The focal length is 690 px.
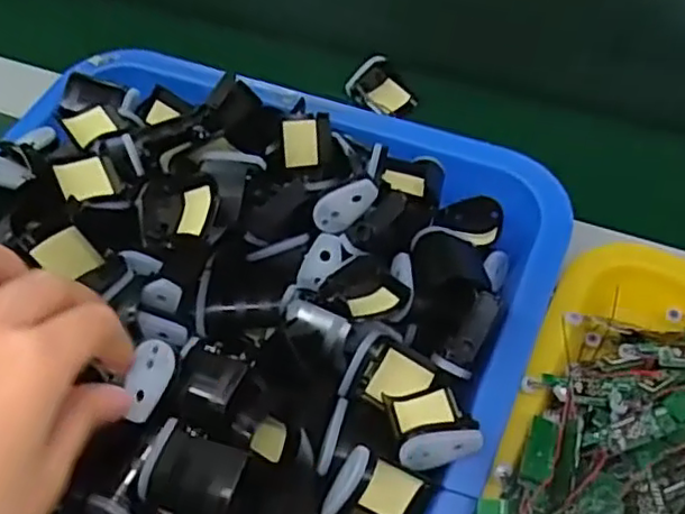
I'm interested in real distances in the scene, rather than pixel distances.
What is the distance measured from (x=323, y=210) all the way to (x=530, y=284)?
110 millimetres

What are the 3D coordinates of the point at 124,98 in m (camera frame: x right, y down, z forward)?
(-0.140, -0.102, 0.445)

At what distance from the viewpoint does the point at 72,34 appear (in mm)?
692

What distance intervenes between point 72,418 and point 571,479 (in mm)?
203

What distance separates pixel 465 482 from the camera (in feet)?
0.975

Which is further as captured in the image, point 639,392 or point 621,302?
point 621,302

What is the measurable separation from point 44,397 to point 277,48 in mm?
690

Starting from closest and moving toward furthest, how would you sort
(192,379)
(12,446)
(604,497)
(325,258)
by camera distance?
1. (12,446)
2. (604,497)
3. (192,379)
4. (325,258)

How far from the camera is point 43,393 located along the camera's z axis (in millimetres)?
199

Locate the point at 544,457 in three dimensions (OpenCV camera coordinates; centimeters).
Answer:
(8.8, 8.8, 30.4)

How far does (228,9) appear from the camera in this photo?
0.826 meters

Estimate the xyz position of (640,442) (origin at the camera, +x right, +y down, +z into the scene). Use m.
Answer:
(0.132, 0.083, 0.308)

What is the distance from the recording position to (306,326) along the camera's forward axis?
0.331m

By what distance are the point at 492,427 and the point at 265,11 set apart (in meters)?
0.665

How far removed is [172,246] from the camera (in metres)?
0.334

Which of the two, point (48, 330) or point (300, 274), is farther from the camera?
point (300, 274)

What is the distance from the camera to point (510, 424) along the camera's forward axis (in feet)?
1.036

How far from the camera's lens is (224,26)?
2.657ft

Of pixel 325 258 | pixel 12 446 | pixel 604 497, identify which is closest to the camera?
pixel 12 446

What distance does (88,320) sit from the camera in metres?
0.218

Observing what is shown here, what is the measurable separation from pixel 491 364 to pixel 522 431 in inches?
1.31

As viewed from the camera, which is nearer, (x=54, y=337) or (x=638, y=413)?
(x=54, y=337)

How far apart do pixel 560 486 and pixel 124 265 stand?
220 millimetres
